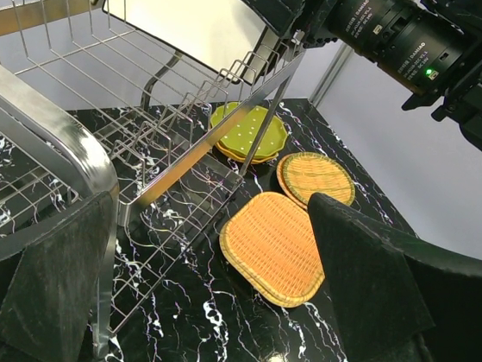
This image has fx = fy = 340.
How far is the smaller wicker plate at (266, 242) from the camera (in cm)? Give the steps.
True size ≈ 19.9 cm
Opposite edges: (240, 210), (318, 288)
Size in pixels = sqrt((318 - 240)^2 + (288 - 210)^2) = 110 px
Depth = focal length * true size / size in pixels = 340 * 19.9 / 110 = 61.5 cm
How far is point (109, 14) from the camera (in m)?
0.44
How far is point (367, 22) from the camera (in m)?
0.28
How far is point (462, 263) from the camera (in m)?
0.07
